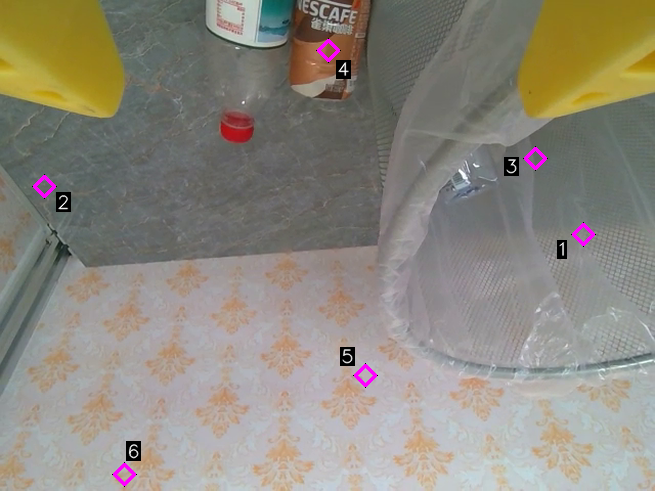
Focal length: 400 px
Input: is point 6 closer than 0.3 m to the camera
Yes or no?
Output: No.
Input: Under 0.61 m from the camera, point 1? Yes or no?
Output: Yes.
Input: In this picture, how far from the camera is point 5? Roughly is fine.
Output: 0.47 m.
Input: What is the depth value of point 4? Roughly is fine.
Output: 0.31 m.
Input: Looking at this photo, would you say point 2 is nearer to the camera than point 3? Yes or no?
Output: No.
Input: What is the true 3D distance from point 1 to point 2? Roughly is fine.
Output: 0.57 m.
